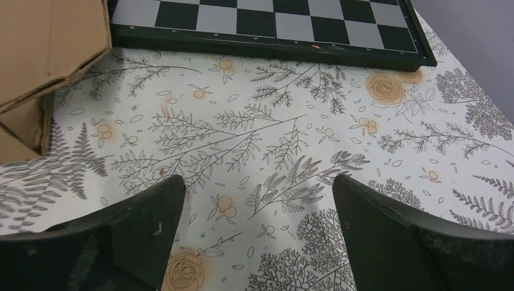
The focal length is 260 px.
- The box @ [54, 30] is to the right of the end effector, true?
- No.
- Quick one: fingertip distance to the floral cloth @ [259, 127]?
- 3.1 inches.
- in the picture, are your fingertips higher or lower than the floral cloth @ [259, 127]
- Lower.
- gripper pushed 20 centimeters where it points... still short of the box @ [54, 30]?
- No.
